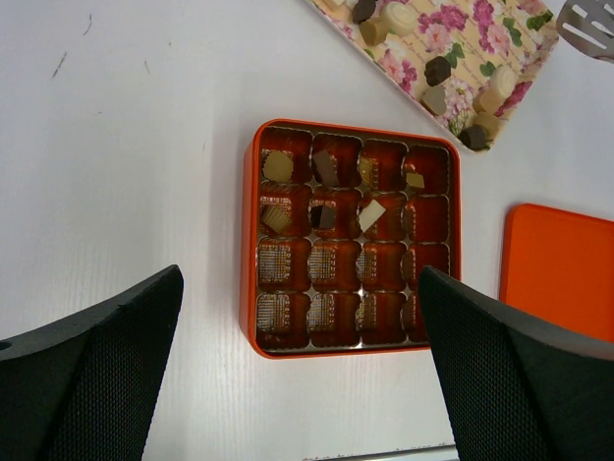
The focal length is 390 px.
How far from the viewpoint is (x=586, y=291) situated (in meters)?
0.442

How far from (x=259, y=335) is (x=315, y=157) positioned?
0.511ft

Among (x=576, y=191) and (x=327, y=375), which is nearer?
(x=327, y=375)

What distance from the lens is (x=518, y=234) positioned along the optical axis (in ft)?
1.363

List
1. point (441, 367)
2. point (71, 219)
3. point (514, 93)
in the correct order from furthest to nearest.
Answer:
point (514, 93)
point (71, 219)
point (441, 367)

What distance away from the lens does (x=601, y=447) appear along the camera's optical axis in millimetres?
63

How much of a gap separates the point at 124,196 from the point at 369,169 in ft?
0.692

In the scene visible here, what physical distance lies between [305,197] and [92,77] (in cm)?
19.6

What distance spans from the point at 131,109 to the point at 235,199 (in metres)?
0.110

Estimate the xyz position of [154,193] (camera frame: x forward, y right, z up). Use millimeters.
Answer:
(315, -124, 30)

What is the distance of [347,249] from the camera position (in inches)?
13.65

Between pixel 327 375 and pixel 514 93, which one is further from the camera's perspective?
pixel 514 93

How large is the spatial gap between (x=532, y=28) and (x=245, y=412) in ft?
1.692

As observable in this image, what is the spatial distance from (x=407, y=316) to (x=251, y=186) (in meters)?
0.182

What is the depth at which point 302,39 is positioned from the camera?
360mm

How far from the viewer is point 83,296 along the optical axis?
295 millimetres

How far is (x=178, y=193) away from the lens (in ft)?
1.050

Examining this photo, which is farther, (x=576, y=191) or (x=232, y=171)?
(x=576, y=191)

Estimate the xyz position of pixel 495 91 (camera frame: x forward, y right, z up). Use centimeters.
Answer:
(41.3, 20.4, 15.0)

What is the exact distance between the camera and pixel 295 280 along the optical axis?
33.3 cm

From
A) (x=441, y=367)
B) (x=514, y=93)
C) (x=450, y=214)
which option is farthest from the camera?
(x=514, y=93)

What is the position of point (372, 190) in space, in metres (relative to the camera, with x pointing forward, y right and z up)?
(0.352, 0.060, 0.037)

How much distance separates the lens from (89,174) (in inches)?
11.86
